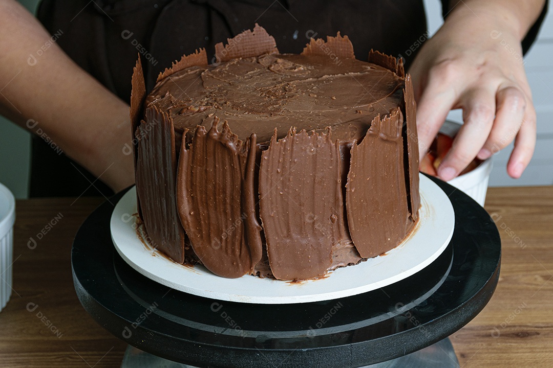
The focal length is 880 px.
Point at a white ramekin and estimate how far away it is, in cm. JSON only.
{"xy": [472, 176], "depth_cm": 77.0}
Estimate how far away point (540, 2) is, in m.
0.90
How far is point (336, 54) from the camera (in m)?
0.70
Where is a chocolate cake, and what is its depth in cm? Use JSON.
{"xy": [276, 157], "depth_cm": 53.2}
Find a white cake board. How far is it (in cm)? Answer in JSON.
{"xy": [288, 291], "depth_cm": 54.4}
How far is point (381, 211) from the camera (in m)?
0.58
